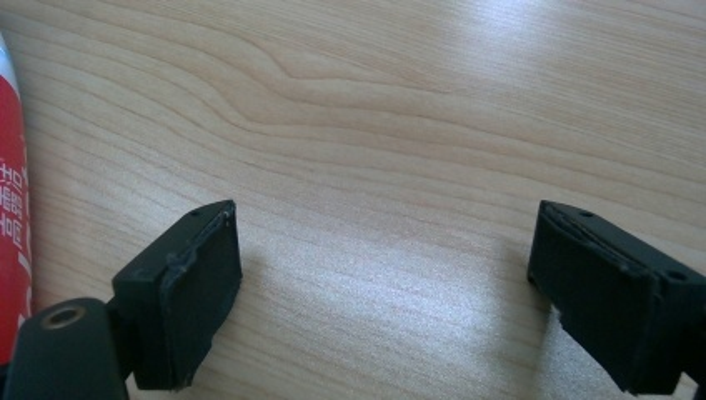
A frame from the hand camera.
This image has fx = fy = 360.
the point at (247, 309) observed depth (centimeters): 10.0
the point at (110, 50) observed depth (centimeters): 14.8
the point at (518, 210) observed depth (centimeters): 11.3
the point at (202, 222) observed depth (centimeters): 7.7
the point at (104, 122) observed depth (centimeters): 13.1
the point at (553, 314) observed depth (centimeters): 9.8
